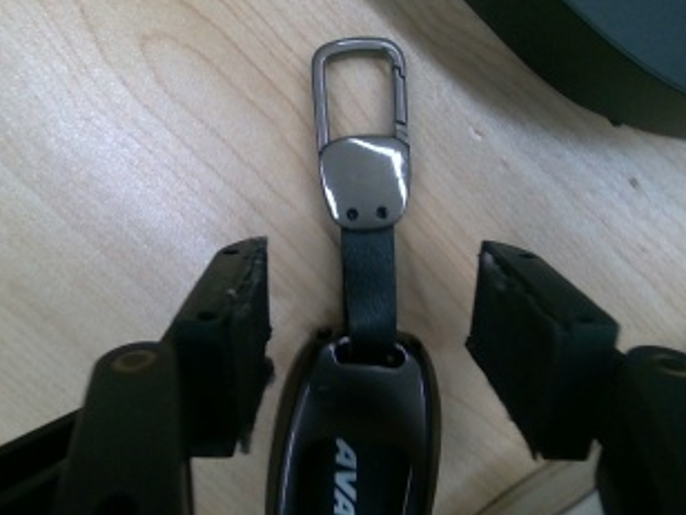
How wide is the metal clip at <364, 161> from the gripper's point of view?
Answer: 2 centimeters
Need depth of the metal clip at <364, 161> from the camera.
Options: 11 centimeters | 19 centimeters
Answer: 11 centimeters
Please estimate how far the metal carabiner keychain at <355, 449> lies from the metal clip at <364, 161>.
Options: 6 centimeters | 4 centimeters
Answer: 6 centimeters
Figure out the length of the metal clip at <364, 161>.
Options: 2 centimeters | 1 centimeter | 4 centimeters | 3 centimeters
Answer: 4 centimeters
